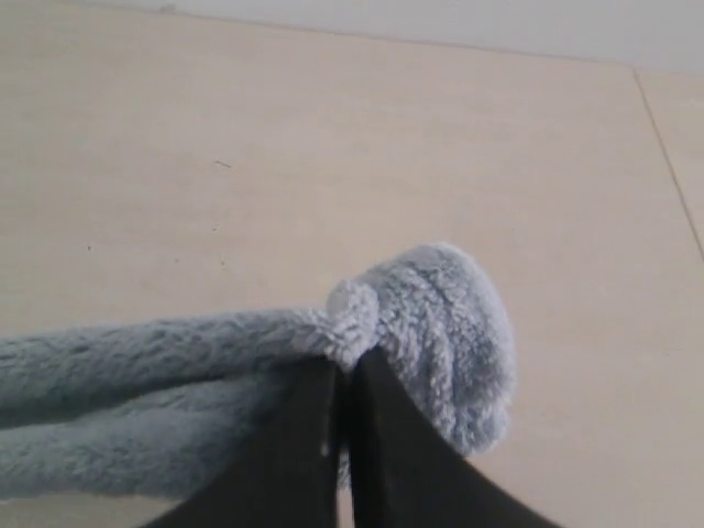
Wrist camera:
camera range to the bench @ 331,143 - 56.6 cm
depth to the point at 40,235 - 47.5 cm
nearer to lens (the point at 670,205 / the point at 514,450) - the point at 514,450
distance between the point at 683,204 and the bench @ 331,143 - 36.3 cm
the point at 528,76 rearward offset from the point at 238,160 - 11.3 cm
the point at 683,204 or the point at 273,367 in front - the point at 273,367
